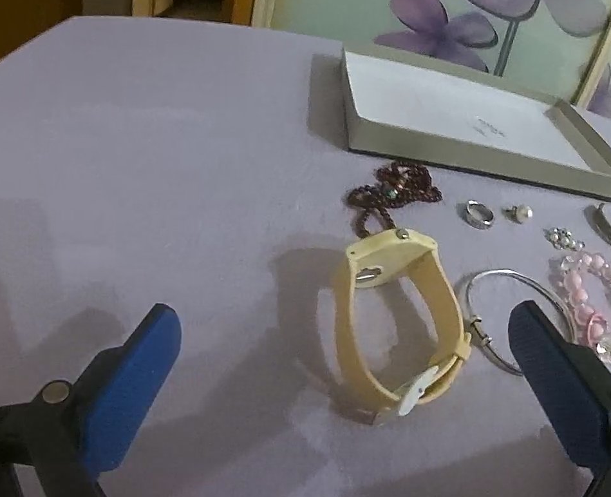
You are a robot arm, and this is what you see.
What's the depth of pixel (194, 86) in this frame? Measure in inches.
12.0 inches
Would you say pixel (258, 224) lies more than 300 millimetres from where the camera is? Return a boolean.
False
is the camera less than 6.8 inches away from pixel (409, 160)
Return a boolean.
False
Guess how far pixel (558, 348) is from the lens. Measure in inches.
3.1 inches
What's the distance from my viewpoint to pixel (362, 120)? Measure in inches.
9.8 inches
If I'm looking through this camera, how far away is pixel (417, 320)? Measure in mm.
179 millimetres
